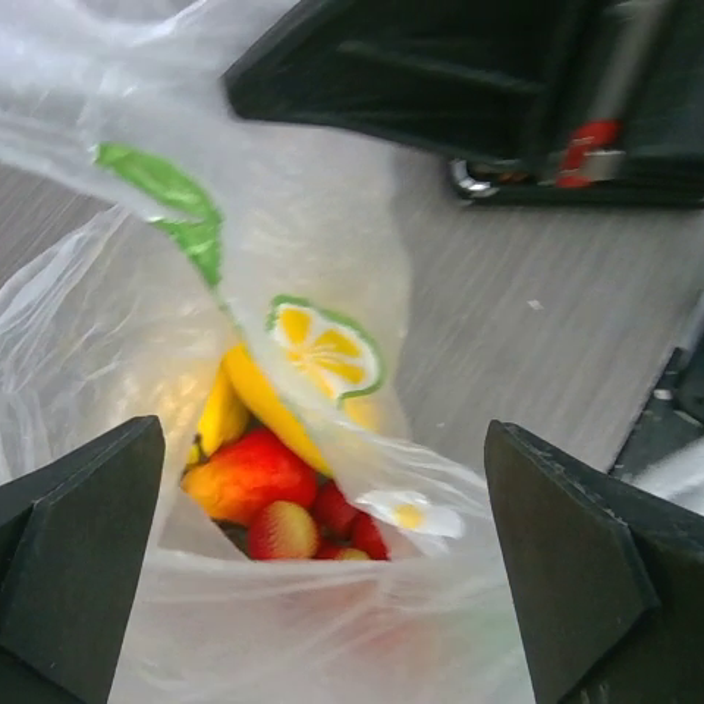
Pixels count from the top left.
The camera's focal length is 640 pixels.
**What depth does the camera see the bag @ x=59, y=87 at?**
5.1 inches

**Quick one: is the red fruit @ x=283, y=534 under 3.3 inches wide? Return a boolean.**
true

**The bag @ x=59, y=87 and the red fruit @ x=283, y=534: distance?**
10.5 inches

